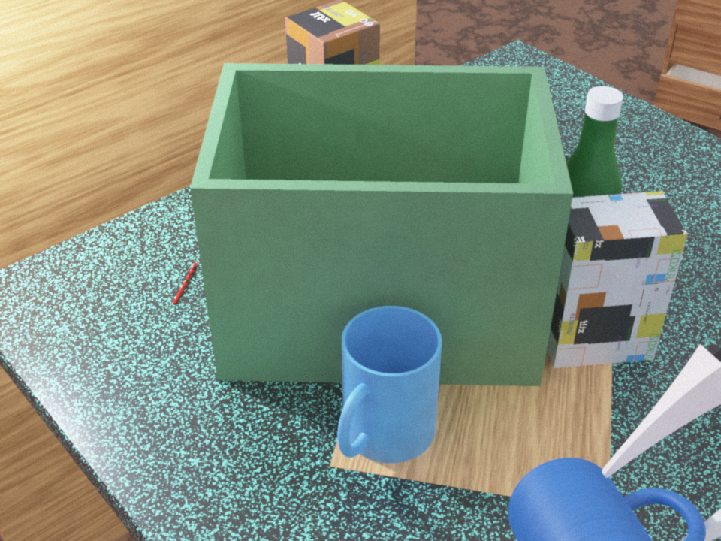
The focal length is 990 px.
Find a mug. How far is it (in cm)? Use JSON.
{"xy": [389, 399], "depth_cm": 79.3}
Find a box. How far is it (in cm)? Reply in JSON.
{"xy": [615, 279], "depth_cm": 86.3}
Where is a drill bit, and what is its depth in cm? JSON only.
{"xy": [184, 285], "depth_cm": 101.7}
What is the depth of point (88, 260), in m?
1.054
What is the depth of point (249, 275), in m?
0.835
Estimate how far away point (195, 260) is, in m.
1.053
